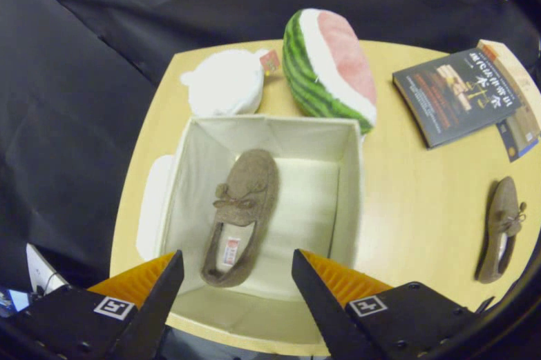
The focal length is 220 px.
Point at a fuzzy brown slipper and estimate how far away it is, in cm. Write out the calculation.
Position in the image: (248, 192)
Endpoints: (216, 212), (267, 225)
Size in the image = sqrt((267 - 216)^2 + (225 - 212)^2) = 53 px
Real size ≈ 7.5 cm
Distance from the camera = focal length * real size / size in the image = 220 * 7.5 / 53 = 31.1 cm
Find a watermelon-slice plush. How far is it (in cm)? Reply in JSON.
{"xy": [328, 74], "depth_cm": 27.8}
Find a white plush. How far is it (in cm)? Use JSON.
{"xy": [224, 83], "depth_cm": 35.9}
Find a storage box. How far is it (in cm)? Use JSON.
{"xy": [257, 310], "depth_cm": 22.8}
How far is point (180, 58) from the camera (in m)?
0.618
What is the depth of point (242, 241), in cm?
32.7
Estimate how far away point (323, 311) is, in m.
0.078
